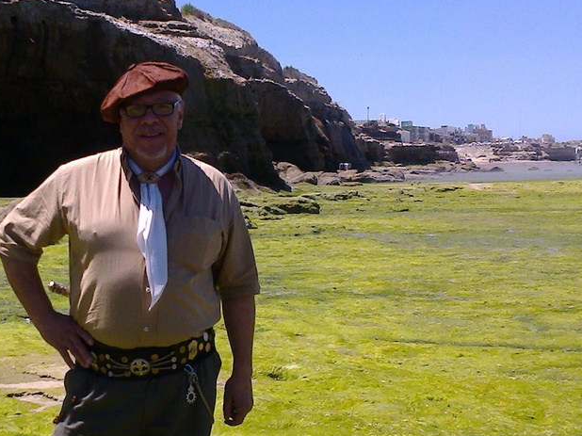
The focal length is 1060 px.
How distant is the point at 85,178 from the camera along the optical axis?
3078 mm

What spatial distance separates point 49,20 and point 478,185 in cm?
2149

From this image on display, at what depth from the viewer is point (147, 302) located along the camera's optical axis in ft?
9.57

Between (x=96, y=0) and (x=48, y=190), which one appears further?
(x=96, y=0)

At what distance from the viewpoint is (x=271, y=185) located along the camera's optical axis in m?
36.6

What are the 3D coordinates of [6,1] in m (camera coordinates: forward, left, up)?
(27.90, 7.58, 5.79)

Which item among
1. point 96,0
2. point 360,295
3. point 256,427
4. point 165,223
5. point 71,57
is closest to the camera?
point 165,223

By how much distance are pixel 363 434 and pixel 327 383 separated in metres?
1.24

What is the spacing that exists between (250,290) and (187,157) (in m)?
0.46

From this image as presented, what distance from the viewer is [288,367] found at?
7.70 metres

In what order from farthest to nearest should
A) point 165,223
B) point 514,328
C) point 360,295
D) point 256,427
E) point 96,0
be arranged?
1. point 96,0
2. point 360,295
3. point 514,328
4. point 256,427
5. point 165,223

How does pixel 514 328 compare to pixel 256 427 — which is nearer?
pixel 256 427

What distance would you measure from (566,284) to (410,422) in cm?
672

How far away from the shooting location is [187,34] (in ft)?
131

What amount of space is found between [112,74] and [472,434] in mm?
25150

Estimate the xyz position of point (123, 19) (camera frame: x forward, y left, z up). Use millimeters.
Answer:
(35948, 5675, 6739)

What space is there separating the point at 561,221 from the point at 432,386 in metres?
17.6

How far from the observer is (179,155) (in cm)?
321

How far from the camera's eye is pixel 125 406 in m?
2.95

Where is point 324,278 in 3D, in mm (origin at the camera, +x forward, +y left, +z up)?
(13356, -404, -755)

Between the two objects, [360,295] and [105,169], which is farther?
[360,295]

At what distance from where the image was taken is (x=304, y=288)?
12.3 meters

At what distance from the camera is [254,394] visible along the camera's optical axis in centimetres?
687
